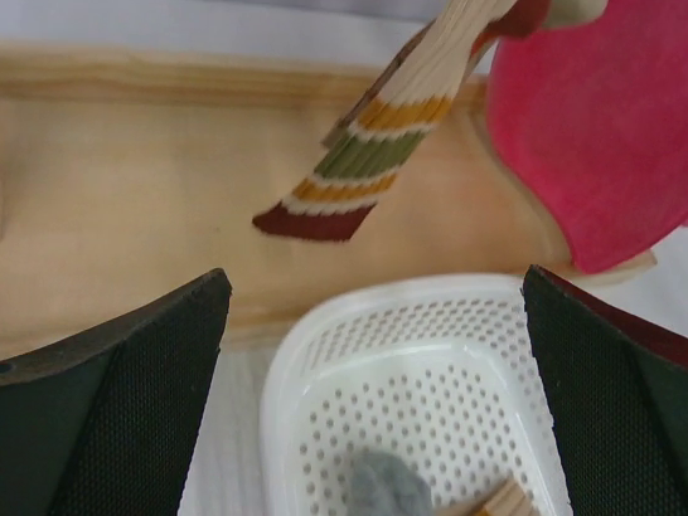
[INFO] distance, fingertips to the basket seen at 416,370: 255 millimetres
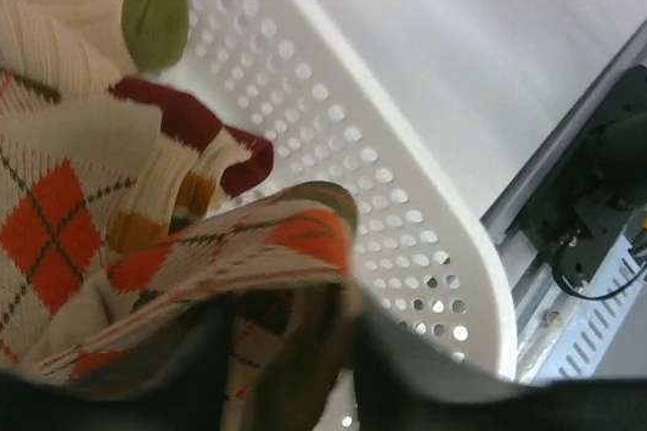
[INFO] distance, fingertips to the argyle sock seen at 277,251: 31 millimetres
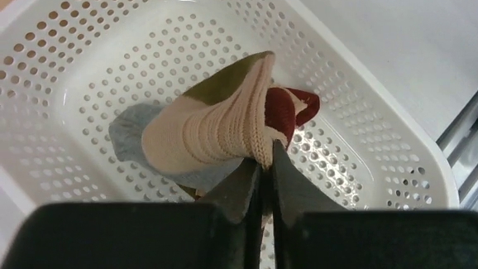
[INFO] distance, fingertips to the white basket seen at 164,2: 234 millimetres
